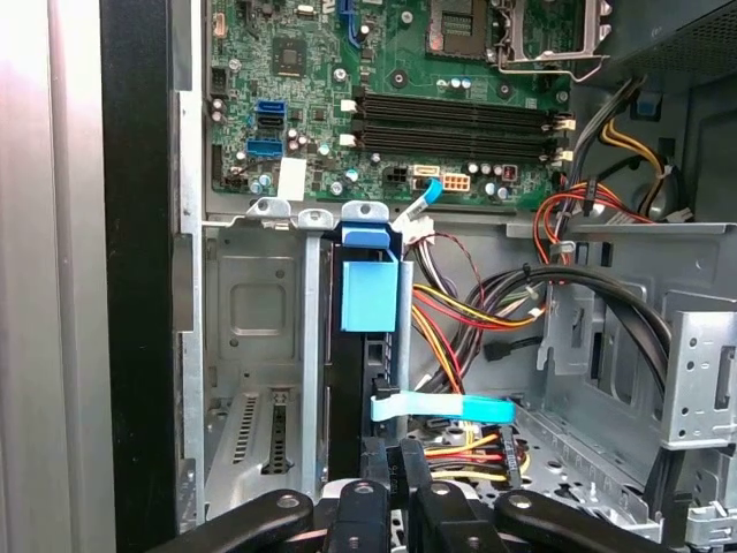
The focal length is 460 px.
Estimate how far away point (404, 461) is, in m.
0.134
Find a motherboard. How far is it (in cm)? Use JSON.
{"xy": [343, 100], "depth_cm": 28.0}
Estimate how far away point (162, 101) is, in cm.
13.6
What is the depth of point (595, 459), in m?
0.264
